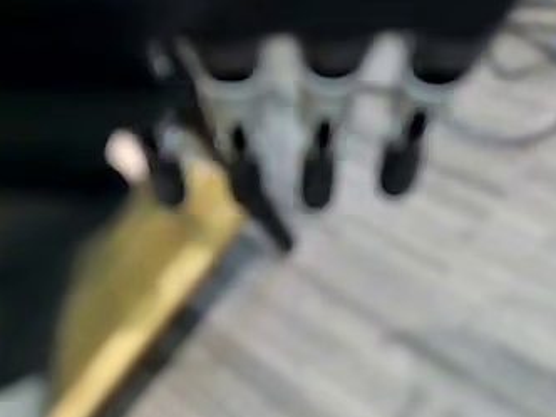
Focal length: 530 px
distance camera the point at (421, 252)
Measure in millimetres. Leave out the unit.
653
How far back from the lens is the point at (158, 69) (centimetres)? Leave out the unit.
7.7
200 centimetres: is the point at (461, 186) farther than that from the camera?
No.
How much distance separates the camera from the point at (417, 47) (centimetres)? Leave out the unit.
11.3
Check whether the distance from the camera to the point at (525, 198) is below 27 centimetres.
No.
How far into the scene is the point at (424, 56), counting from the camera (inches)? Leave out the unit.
4.6
